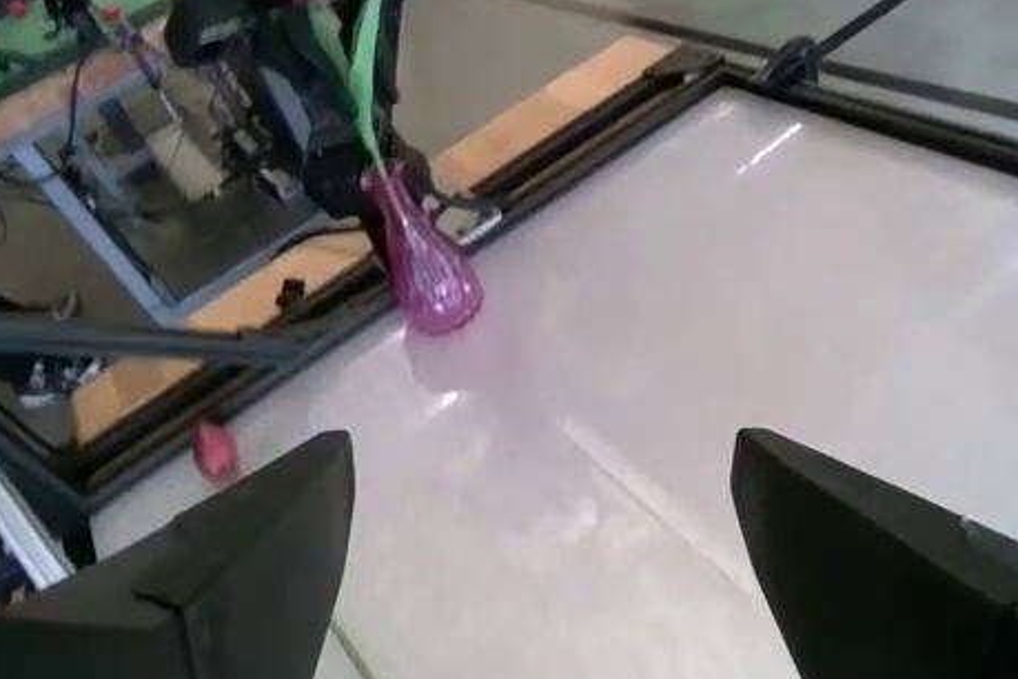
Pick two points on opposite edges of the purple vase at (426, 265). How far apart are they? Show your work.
Physical size ≈ 13.4 cm
Opposite edges: (382, 178), (457, 327)
Size in pixels = √((457 - 382)² + (327 - 178)²) = 167 px
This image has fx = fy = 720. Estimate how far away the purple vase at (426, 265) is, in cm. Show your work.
Depth = focal length × physical size / size in pixels = 720 × 13.4 / 167 = 57.8 cm
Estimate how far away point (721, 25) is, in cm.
251.6
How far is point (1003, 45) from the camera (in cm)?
194.7
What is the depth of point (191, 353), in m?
0.576
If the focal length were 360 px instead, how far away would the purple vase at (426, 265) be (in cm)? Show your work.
Depth = focal length × physical size / size in pixels = 360 × 13.4 / 167 = 28.9 cm
